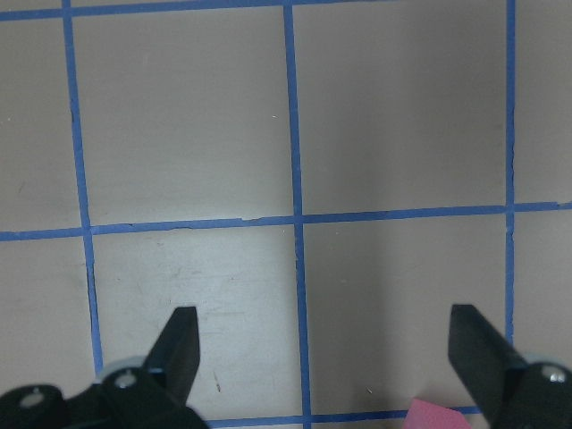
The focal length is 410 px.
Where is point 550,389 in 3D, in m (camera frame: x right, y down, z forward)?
(0.060, 0.040, 0.094)

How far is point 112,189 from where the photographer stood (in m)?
0.460

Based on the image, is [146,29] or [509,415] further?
[146,29]

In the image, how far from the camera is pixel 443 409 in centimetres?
47.4

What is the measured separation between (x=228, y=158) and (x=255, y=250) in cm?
10.7

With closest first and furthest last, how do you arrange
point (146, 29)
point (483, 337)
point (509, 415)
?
1. point (509, 415)
2. point (483, 337)
3. point (146, 29)

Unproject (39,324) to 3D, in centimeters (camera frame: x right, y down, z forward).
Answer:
(-28.2, 12.3, 46.8)

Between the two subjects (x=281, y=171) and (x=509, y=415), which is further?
(x=281, y=171)

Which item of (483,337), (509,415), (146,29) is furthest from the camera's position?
(146,29)

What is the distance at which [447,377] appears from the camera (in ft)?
1.565

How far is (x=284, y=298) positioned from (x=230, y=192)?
0.134m

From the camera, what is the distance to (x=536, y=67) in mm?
455

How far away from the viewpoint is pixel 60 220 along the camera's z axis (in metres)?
0.461

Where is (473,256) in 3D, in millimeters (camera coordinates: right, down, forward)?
(209, 46, 468)

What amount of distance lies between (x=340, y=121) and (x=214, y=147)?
5.59 inches

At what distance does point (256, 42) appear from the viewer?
0.451 m

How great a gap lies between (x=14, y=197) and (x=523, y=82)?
57.7 centimetres

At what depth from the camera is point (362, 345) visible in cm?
47.4

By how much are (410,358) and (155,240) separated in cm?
31.9

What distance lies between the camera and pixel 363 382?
1.566ft

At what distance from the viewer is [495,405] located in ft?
0.353

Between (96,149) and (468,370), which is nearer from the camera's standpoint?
(468,370)

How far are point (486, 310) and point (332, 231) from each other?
19.9 centimetres
